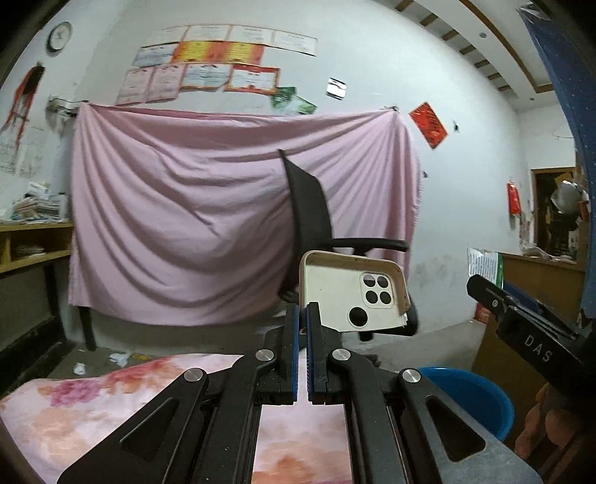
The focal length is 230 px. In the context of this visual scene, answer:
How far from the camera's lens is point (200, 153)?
35.85 inches

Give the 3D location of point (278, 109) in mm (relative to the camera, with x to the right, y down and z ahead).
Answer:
(-110, -745, 1034)

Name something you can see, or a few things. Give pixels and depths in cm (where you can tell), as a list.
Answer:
- cream phone case [346, 294]: 13.9 cm
- bin [473, 395]
- hanging pink sheet [179, 209]: 90.6 cm

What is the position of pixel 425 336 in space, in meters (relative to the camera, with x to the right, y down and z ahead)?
(0.967, 0.647, 1.468)

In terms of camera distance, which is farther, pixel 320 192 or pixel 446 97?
pixel 446 97

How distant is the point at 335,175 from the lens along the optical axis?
1116 mm

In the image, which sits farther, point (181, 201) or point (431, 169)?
point (431, 169)

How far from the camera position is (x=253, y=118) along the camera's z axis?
36.37 inches

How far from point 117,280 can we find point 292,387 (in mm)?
1112

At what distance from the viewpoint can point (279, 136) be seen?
0.998 meters

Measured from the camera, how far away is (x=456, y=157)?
144.4 centimetres

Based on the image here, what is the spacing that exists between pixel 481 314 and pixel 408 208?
153.4 centimetres

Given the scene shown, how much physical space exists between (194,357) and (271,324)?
85.7 cm

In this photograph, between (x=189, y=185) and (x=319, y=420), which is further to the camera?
(x=189, y=185)

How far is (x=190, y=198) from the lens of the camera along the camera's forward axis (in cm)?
90.9

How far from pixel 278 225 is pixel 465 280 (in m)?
1.673

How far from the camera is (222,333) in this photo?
1.073 meters

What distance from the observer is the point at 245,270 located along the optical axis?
3.309 feet
